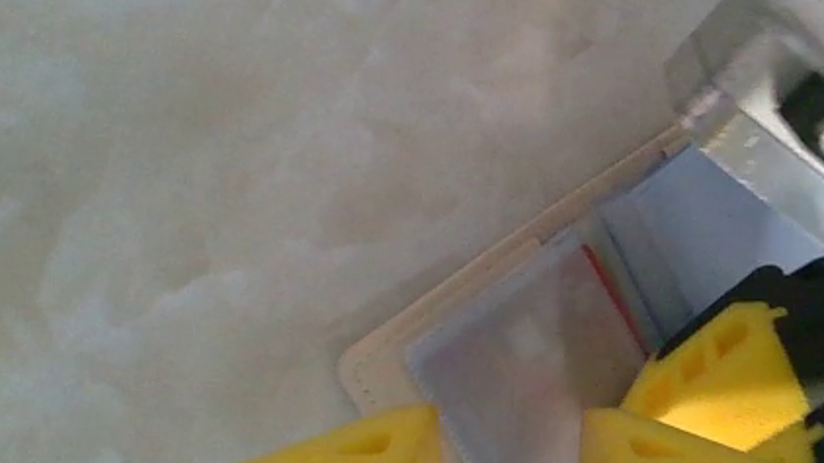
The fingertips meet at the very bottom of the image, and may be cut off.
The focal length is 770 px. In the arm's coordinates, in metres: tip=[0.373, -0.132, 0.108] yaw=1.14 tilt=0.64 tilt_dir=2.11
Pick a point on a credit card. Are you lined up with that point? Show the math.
Credit card: pixel (612, 284)
Where the gripper would land if lowered straight down: (353, 334)
Offset right in the image: about 0.067 m
Offset up in the image: about 0.011 m
Image right, in the arm's axes = (cos(yaw), sin(yaw)) = (cos(1.14), sin(1.14)) = (0.418, 0.909)
Image up, in the arm's axes = (-sin(yaw), cos(yaw)) = (-0.909, 0.418)
Move = offset right * image right + offset up * image up = 0.067 * (0.418, 0.909) + 0.011 * (-0.909, 0.418) = (0.018, 0.066) m
Target = tip + move = (0.373, -0.132) + (0.018, 0.066) = (0.391, -0.066) m
Distance to move = sqrt(0.018^2 + 0.066^2) = 0.068 m
Lined up (within 0.02 m)? 0.068 >= 0.02, so no
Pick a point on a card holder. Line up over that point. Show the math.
Card holder: pixel (405, 346)
Where the gripper would land if lowered straight down: (353, 334)
Offset right in the image: about 0.012 m
Offset up in the image: about -0.003 m
Image right, in the arm's axes = (cos(yaw), sin(yaw)) = (cos(1.14), sin(1.14)) = (0.418, 0.909)
Image up, in the arm's axes = (-sin(yaw), cos(yaw)) = (-0.909, 0.418)
Move = offset right * image right + offset up * image up = 0.012 * (0.418, 0.909) + (-0.003) * (-0.909, 0.418) = (0.008, 0.010) m
Target = tip + move = (0.373, -0.132) + (0.008, 0.010) = (0.381, -0.122) m
Distance to move = sqrt(0.008^2 + 0.010^2) = 0.013 m
Lined up already (within 0.02 m)? 0.013 < 0.02, so yes
